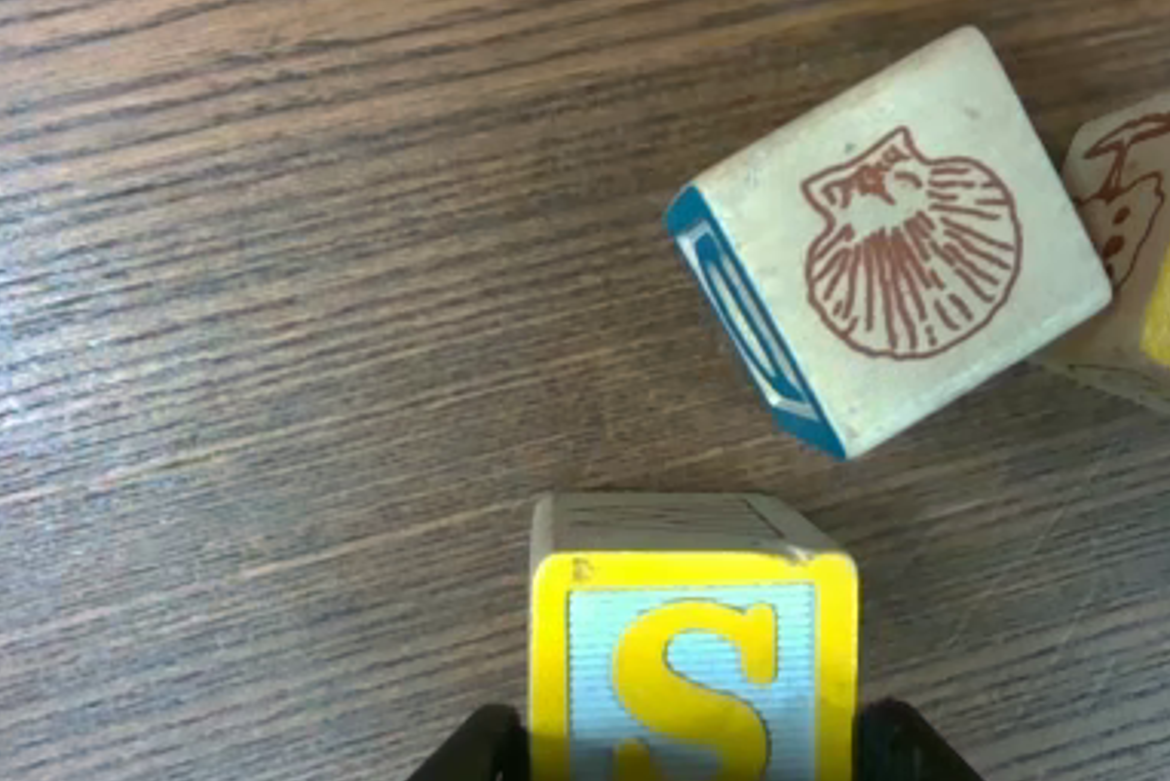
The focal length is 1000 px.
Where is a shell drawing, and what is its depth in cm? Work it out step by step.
Pixel: (886, 277)
Endpoints: (813, 301), (1008, 190)
Apparent size = sqrt((1008 - 813)^2 + (301 - 190)^2) = 224 px
Actual size ≈ 2.1 cm
Depth = focal length * actual size / apparent size = 1000 * 2.1 / 224 = 9.4 cm
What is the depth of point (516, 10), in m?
0.113
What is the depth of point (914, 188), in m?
0.090
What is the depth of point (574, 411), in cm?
11.7
